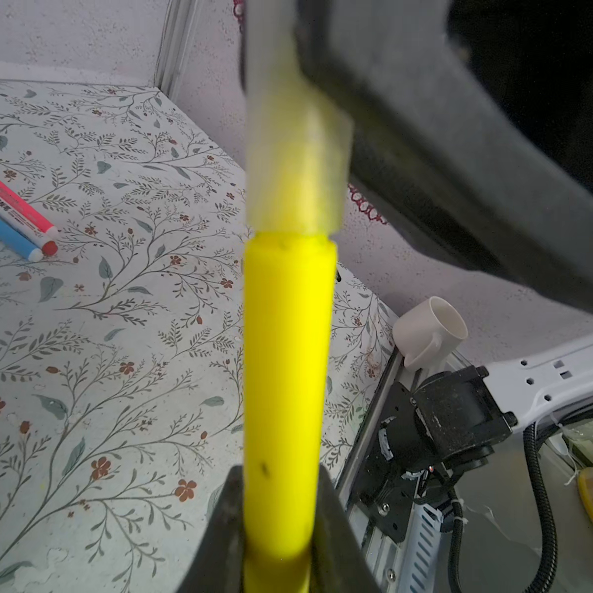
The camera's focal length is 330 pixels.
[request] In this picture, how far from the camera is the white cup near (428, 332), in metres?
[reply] about 0.52 m
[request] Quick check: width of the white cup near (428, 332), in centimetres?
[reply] about 12 cm
